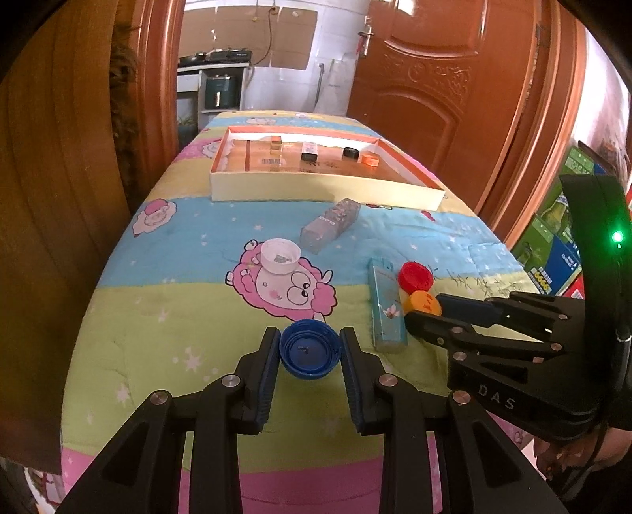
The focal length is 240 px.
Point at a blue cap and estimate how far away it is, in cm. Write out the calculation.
Pixel: (310, 347)
Edge pixels: (309, 319), (309, 380)
Apparent size = 380 - 319 = 61 px
Actual size ≈ 3.0 cm
Distance from the camera = focal length · actual size / apparent size = 240 · 3.0 / 61 = 11.8 cm
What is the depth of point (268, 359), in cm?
9.2
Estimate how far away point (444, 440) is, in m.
0.06
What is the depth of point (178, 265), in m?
0.17
